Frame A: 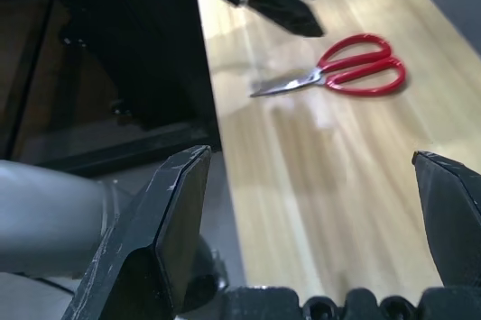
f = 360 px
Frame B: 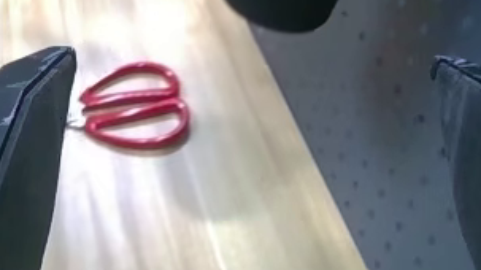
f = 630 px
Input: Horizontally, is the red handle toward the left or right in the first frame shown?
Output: right
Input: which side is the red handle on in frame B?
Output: left
